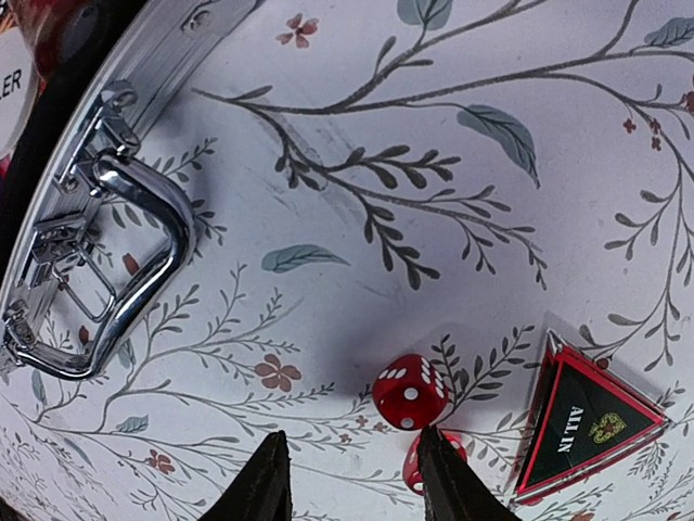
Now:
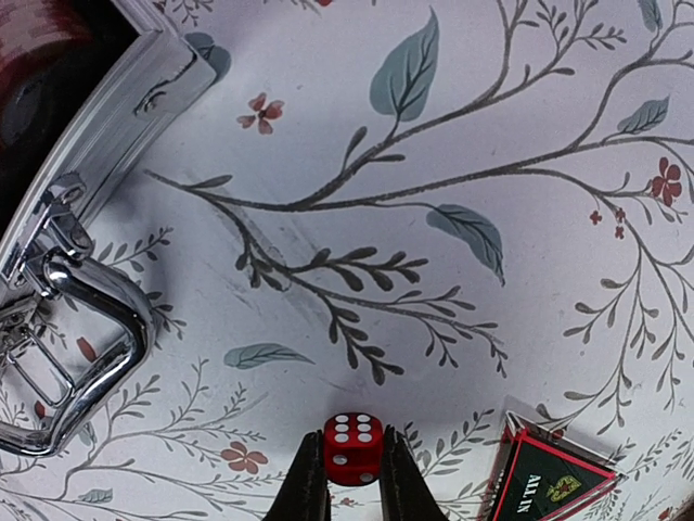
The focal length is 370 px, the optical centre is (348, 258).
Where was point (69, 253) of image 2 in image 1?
[119, 149]
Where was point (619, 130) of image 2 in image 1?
[647, 43]
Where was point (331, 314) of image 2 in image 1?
[366, 212]
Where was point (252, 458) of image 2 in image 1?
[285, 373]
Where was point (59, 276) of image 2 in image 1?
[108, 176]
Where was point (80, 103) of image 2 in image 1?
[133, 17]
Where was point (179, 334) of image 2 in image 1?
[219, 240]
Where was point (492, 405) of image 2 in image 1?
[533, 321]
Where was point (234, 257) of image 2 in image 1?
[274, 160]
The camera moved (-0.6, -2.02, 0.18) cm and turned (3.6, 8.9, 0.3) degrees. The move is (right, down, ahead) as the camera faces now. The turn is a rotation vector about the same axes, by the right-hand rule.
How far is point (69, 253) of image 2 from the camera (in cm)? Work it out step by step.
Match in image 1: (119, 149)
Lens distortion: too large to triangulate
Depth by eye ≈ 6.5 cm
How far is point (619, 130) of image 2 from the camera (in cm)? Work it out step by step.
Match in image 1: (647, 43)
Lens distortion: too large to triangulate
Depth by eye ≈ 8.5 cm
